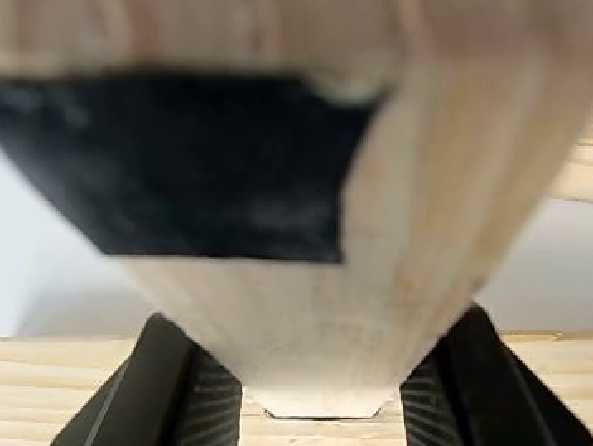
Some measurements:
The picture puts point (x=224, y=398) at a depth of seven centimetres.
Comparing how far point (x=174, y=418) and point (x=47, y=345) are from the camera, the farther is point (x=47, y=345).
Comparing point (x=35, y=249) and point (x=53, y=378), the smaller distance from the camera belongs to point (x=53, y=378).
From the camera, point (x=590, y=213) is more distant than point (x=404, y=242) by twelve centimetres.
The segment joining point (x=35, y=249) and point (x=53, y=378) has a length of six centimetres.
